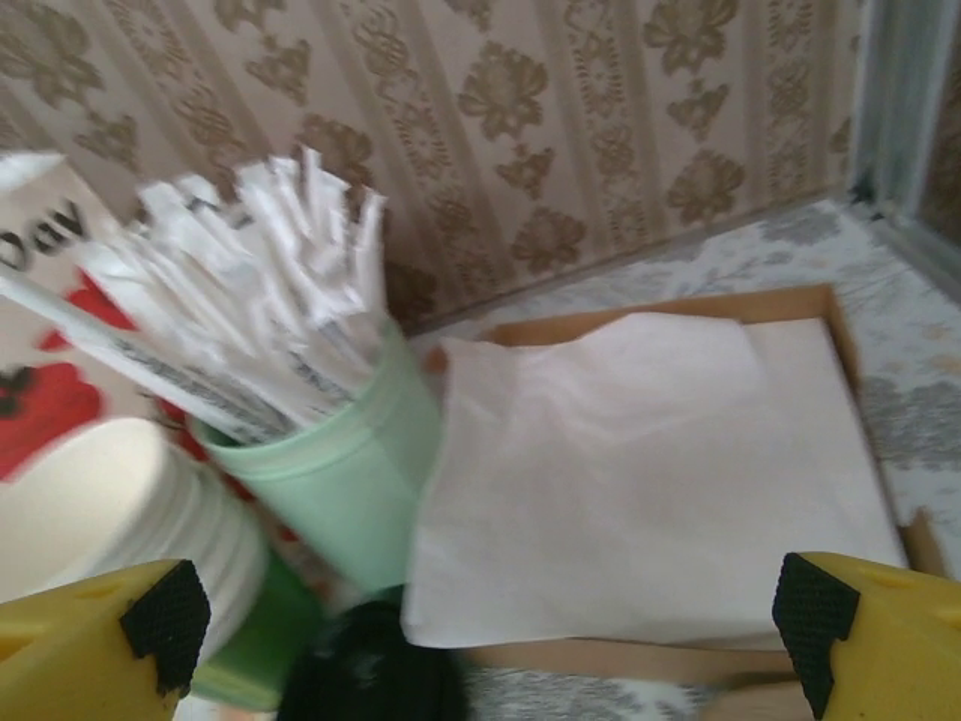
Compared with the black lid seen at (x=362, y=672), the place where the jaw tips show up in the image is higher.
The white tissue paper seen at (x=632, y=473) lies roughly 23.6cm from the fingertips.
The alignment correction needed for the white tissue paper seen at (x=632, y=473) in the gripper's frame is 8.0cm right and 11.6cm down.
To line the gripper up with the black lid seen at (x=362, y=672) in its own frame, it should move 6.3cm left and 20.1cm down.
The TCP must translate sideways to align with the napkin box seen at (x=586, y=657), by 4.5cm right.
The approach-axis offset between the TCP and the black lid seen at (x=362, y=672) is 13.5cm.
